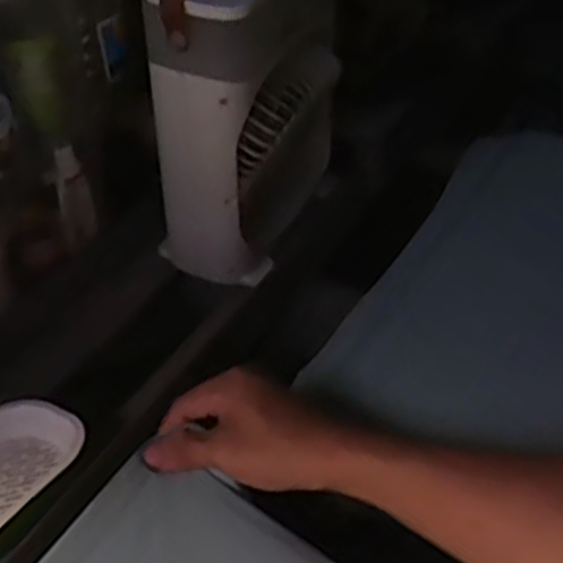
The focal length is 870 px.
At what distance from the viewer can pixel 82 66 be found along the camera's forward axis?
671 millimetres

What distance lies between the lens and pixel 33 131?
0.665 metres

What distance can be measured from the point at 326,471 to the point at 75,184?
32.6 centimetres

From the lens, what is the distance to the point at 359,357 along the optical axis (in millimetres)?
667

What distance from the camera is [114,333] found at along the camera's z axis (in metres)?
0.752

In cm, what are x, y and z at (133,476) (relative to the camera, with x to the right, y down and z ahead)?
(-9.2, 12.1, 55.1)

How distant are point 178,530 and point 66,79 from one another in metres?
0.345

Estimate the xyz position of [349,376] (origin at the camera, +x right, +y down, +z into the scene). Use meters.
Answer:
(0.051, 0.071, 0.660)

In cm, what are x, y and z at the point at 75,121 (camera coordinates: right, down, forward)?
(-16.2, -12.6, 68.3)

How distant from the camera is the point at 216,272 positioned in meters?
0.745

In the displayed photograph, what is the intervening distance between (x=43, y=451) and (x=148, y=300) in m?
0.207

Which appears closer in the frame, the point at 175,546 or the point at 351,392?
the point at 175,546

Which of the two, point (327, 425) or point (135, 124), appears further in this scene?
point (135, 124)

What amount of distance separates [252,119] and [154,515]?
29.9 centimetres

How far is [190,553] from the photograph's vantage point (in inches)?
20.62

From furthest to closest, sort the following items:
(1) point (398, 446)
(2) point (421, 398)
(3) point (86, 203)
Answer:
(3) point (86, 203)
(2) point (421, 398)
(1) point (398, 446)

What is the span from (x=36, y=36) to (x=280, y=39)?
178 millimetres

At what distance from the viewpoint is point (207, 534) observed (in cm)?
53.2

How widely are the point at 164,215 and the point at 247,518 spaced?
30.0 cm

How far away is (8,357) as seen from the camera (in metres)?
0.687

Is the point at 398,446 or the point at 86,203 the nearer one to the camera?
the point at 398,446

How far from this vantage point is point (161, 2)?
1.927 ft

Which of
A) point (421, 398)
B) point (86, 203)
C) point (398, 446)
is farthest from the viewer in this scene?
point (86, 203)
